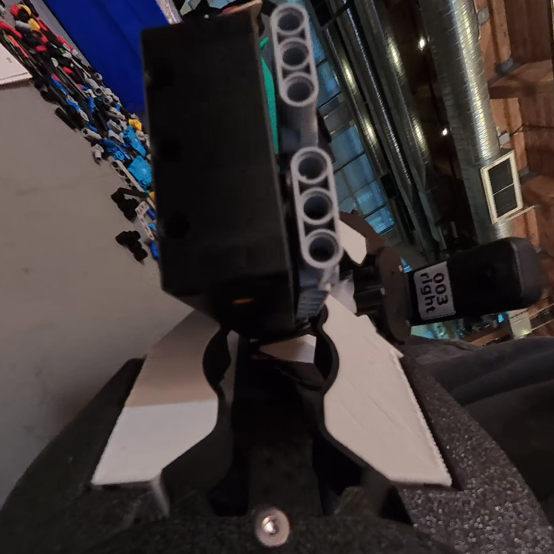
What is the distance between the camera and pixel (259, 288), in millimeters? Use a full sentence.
Pixel (259, 288) is at a depth of 65 mm.
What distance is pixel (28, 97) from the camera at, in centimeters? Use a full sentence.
In camera coordinates, pixel (28, 97) has a depth of 25.4 cm.
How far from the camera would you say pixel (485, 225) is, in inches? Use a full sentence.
Looking through the camera, pixel (485, 225) is about 159.1 in away.
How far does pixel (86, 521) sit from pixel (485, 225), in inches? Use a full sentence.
Measured in 3D, the distance from pixel (485, 225) to pixel (86, 521) is 188.6 in.
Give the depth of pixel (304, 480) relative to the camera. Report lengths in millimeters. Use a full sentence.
Relative to the camera, pixel (304, 480) sits at a depth of 245 mm.
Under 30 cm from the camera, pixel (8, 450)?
Yep
